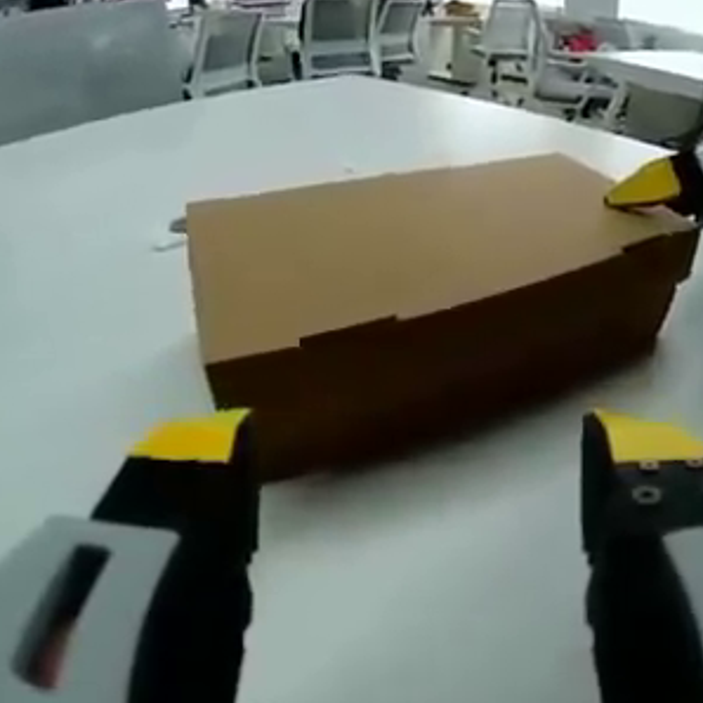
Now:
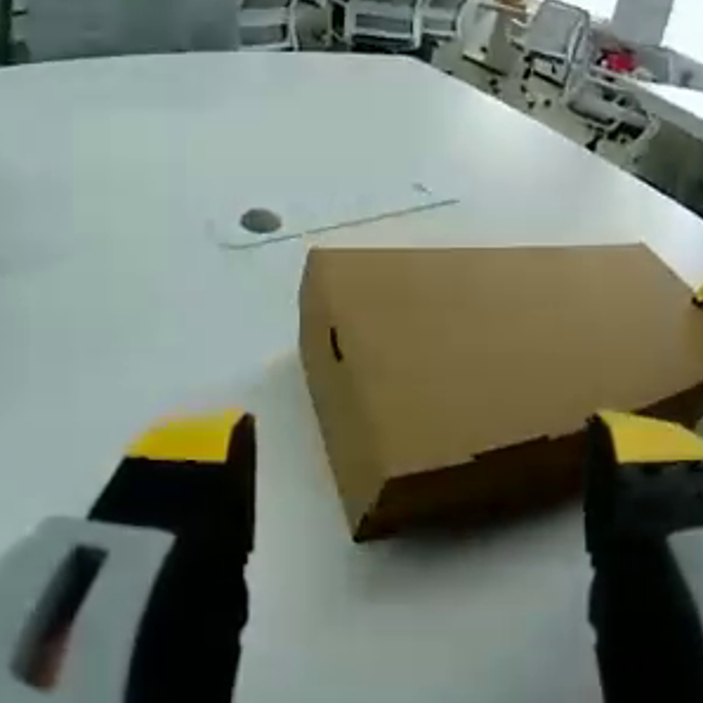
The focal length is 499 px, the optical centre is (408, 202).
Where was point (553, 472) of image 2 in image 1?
[468, 381]
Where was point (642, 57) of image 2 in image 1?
[602, 34]
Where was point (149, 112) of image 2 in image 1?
[99, 163]
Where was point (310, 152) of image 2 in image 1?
[246, 165]
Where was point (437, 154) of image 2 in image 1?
[373, 144]
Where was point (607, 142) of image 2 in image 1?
[582, 121]
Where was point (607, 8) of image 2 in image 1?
out of view
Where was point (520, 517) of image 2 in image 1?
[453, 444]
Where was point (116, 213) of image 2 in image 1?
[66, 243]
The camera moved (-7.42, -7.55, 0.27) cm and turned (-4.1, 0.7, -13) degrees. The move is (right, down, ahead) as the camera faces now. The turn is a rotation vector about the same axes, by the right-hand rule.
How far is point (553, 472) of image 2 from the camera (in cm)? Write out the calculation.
Match in image 1: (468, 381)
Lens distortion: too large to triangulate
Estimated depth ≈ 24.4 cm
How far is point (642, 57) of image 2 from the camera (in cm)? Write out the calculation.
Match in image 1: (602, 34)
Lens distortion: too large to triangulate
Estimated depth ≈ 400.4 cm
